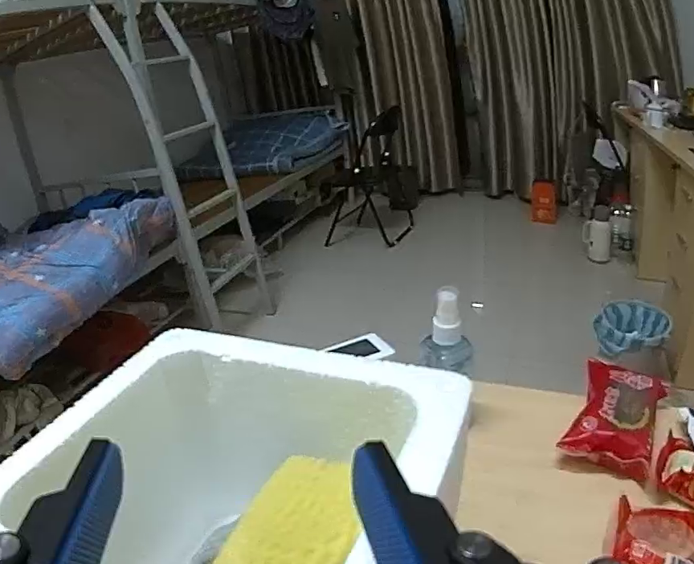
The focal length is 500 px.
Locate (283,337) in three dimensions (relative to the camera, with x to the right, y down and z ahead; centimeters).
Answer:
(-26.3, 22.7, 202.1)

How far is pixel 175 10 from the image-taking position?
6.648 ft

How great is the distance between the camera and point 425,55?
3233mm

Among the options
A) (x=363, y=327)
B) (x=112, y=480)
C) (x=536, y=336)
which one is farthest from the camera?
(x=363, y=327)

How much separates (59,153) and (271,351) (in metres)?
2.667

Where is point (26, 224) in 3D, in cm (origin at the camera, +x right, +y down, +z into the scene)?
(-160.3, -32.7, 211.1)

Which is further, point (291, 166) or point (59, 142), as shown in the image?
point (291, 166)

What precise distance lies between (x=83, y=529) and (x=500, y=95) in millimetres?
3544

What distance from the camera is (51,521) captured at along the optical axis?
0.070 m

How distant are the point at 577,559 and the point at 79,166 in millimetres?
2856

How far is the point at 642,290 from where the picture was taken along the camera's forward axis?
6.759 feet

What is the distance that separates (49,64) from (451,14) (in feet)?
8.929

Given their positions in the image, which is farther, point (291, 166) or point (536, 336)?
point (291, 166)

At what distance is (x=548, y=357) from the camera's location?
1712mm

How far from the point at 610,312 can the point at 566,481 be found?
1305 mm

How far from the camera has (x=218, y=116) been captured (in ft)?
11.643

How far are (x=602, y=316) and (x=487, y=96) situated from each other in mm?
2232

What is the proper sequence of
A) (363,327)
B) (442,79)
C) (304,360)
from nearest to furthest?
(304,360), (363,327), (442,79)

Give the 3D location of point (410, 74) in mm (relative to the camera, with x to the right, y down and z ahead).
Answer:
(514, -1480, 3319)

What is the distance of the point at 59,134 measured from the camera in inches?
90.72

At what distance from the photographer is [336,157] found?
11.204 ft

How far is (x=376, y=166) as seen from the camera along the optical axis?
3.042 meters

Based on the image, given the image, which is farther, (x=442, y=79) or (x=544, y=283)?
(x=442, y=79)
